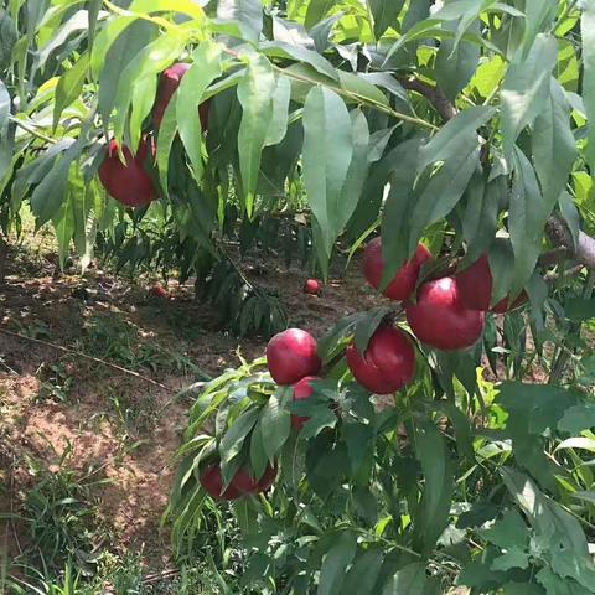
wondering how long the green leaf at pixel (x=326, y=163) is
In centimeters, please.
about 14.7 centimetres

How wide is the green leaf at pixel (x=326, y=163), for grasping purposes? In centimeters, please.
about 3.8 centimetres

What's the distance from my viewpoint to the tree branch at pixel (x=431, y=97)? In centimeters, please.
about 125.8 centimetres

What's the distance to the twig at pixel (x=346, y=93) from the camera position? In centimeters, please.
about 111.6 centimetres

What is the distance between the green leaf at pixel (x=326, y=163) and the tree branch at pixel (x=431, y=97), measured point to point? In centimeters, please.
about 27.8 centimetres

